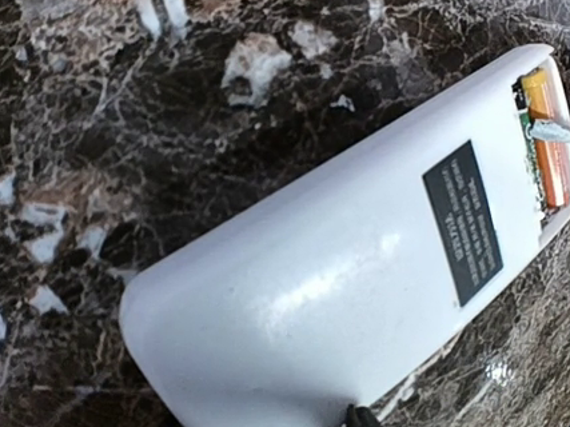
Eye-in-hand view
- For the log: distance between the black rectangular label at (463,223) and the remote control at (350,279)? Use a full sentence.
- The straight-line distance between the black rectangular label at (463,223) and the remote control at (350,279) is 32 millimeters.
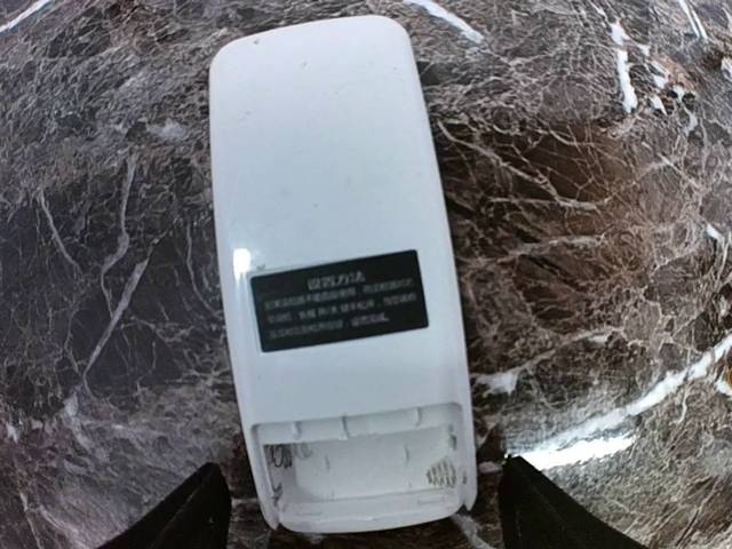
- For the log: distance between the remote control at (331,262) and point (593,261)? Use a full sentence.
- The straight-line distance between the remote control at (331,262) and point (593,261) is 74 millimeters.
